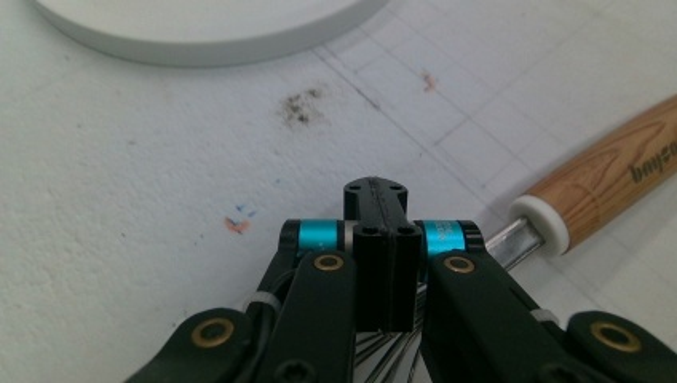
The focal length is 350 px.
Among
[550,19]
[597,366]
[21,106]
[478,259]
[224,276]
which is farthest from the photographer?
[550,19]

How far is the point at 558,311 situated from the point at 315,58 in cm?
13.3

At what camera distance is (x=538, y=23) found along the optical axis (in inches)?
6.60

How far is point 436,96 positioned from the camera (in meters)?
0.145

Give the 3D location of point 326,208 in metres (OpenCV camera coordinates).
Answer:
(-0.004, 0.006, 0.121)

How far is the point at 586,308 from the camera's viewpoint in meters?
0.109

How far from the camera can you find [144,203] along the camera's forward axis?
120 mm

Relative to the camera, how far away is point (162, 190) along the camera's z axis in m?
0.122

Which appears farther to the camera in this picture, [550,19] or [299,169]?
[550,19]

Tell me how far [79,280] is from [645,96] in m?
0.229

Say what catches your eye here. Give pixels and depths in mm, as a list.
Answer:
- shank [511,238]: 119 mm

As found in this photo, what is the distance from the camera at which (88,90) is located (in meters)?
0.142

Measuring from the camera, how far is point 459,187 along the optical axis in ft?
0.415

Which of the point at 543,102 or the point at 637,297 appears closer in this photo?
the point at 637,297

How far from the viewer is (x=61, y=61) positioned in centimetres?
14.9

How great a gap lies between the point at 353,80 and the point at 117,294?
0.382 feet

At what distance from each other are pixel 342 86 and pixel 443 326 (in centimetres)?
10.9

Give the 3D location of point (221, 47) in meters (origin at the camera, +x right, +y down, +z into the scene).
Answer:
(-0.049, -0.060, 0.144)
